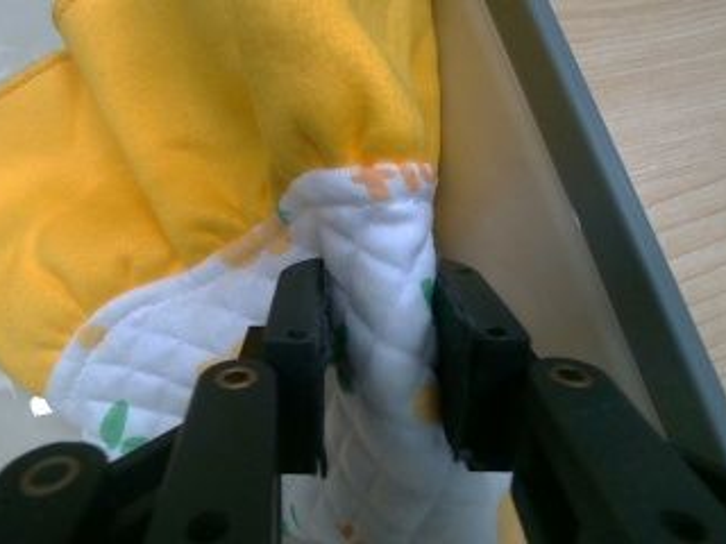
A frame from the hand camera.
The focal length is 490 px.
| camera depth of the spot at pixel (527,207) | 0.11 metres |
| estimated depth of the spot at pixel (232,191) | 0.12 metres |
| the spot at pixel (588,291) depth value | 0.10 metres |
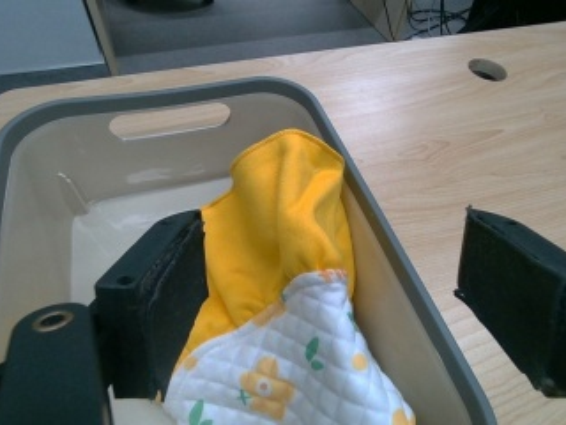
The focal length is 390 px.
| camera depth of the spot at pixel (527,215) | 0.33 metres |
| estimated depth of the spot at pixel (121,307) | 0.07 metres |
| the spot at pixel (434,254) depth value | 0.30 metres |
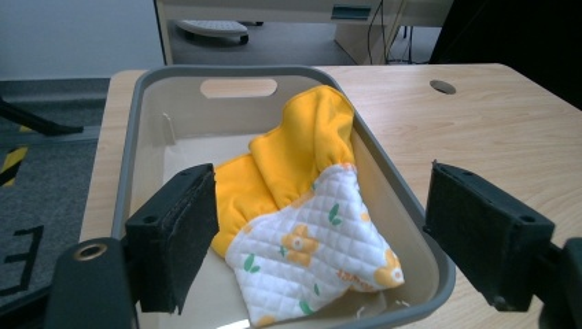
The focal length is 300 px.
| camera depth of the spot at pixel (137,148) | 0.23 metres |
| estimated depth of the spot at pixel (118,139) | 0.34 metres |
| the spot at pixel (62,98) depth value | 1.31 metres |
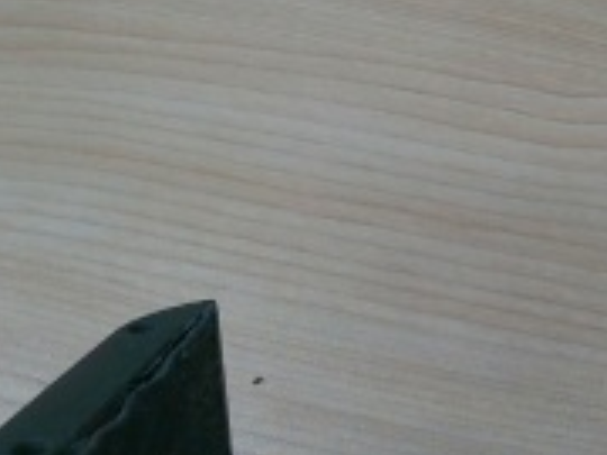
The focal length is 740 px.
| camera depth of the spot at pixel (153,207) | 0.18 metres |
| estimated depth of the spot at pixel (322,251) | 0.16 metres |
| the spot at pixel (92,143) depth value | 0.20 metres |
